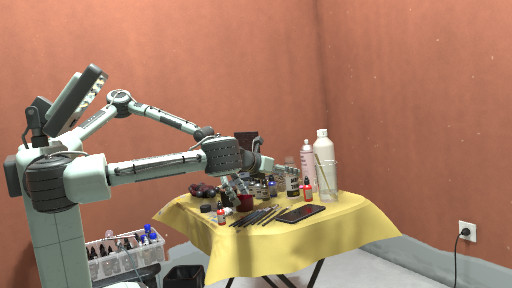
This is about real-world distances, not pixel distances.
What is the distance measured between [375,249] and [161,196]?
1292 millimetres

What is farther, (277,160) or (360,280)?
(277,160)

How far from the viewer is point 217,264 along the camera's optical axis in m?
1.177

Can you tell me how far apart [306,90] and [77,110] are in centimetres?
182.0

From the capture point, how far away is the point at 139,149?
2.211 m

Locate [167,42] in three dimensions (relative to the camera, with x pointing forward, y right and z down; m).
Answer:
(2.229, -0.469, -0.538)

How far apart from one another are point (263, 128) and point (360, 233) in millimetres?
1292

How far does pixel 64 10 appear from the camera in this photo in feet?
6.589

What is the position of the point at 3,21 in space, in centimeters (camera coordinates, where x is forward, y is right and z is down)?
(190.6, -114.5, -55.6)

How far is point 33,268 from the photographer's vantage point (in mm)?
2040

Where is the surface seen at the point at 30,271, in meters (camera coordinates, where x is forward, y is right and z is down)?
(2.035, -1.092, 0.617)

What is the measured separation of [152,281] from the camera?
5.699 ft

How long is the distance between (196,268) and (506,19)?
1726 mm

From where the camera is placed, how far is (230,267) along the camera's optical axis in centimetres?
116.5

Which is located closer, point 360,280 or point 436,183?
point 436,183

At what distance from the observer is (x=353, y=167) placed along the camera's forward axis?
8.386 feet

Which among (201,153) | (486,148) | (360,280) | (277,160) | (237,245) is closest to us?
(201,153)

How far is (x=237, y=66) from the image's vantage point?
7.906 feet

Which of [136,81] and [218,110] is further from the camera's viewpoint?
[218,110]

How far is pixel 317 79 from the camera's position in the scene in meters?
2.647

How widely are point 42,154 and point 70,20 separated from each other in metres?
1.344

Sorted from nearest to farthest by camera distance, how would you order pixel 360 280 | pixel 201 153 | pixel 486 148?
pixel 201 153 < pixel 486 148 < pixel 360 280

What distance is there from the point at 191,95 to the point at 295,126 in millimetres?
688
